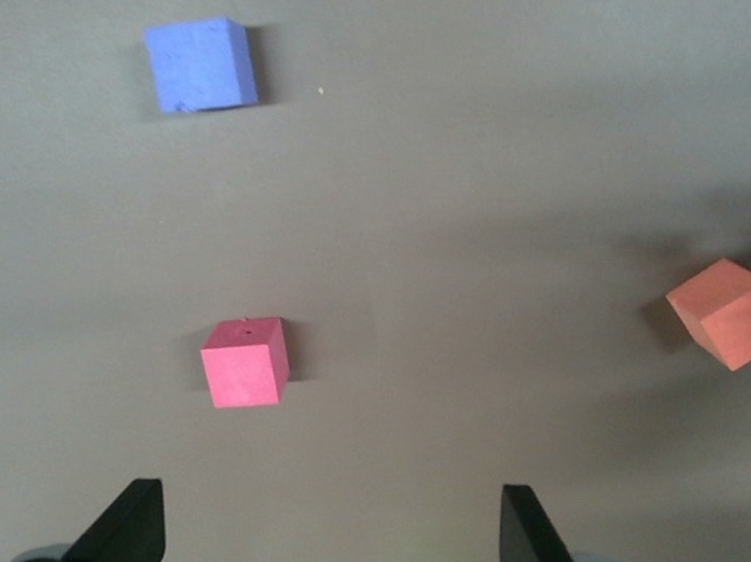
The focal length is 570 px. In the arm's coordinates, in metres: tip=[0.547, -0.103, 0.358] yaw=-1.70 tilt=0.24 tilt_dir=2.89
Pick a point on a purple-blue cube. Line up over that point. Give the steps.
Purple-blue cube: at (202, 65)
Going straight down, the gripper lands at: (369, 238)
Error right in the image ~ -0.115 m
Error up in the image ~ 0.141 m
Image right, in the arm's axes = (cos(yaw), sin(yaw)) = (cos(-1.70), sin(-1.70)) = (-0.129, -0.992)
Image up, in the arm's axes = (-sin(yaw), cos(yaw)) = (0.992, -0.129)
Move = error right * image right + error up * image up = -0.115 * (-0.129, -0.992) + 0.141 * (0.992, -0.129) = (0.155, 0.096) m
Goal = tip + move = (0.547, -0.103) + (0.155, 0.096) = (0.702, -0.007) m
Length of the move = sqrt(0.155**2 + 0.096**2) = 0.182 m
Lined up to begin with (within 0.02 m)? 0.182 >= 0.02, so no
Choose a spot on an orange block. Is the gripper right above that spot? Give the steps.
Orange block: at (734, 314)
Going straight down, the gripper lands at: (369, 238)
Error right in the image ~ 0.298 m
Error up in the image ~ -0.053 m
Image right, in the arm's axes = (cos(yaw), sin(yaw)) = (cos(-1.70), sin(-1.70)) = (-0.129, -0.992)
Image up, in the arm's axes = (-sin(yaw), cos(yaw)) = (0.992, -0.129)
Move = error right * image right + error up * image up = 0.298 * (-0.129, -0.992) + (-0.053) * (0.992, -0.129) = (-0.091, -0.289) m
Goal = tip + move = (0.547, -0.103) + (-0.091, -0.289) = (0.456, -0.392) m
Length of the move = sqrt((-0.091)**2 + (-0.289)**2) = 0.303 m
Lined up (within 0.02 m)? 0.303 >= 0.02, so no
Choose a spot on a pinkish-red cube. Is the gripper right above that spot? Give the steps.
Pinkish-red cube: at (244, 359)
Going straight down, the gripper lands at: (369, 238)
Error right in the image ~ -0.107 m
Error up in the image ~ -0.093 m
Image right, in the arm's axes = (cos(yaw), sin(yaw)) = (cos(-1.70), sin(-1.70)) = (-0.129, -0.992)
Image up, in the arm's axes = (-sin(yaw), cos(yaw)) = (0.992, -0.129)
Move = error right * image right + error up * image up = -0.107 * (-0.129, -0.992) + (-0.093) * (0.992, -0.129) = (-0.078, 0.118) m
Goal = tip + move = (0.547, -0.103) + (-0.078, 0.118) = (0.469, 0.015) m
Length of the move = sqrt((-0.078)**2 + 0.118**2) = 0.141 m
Lined up (within 0.02 m)? 0.141 >= 0.02, so no
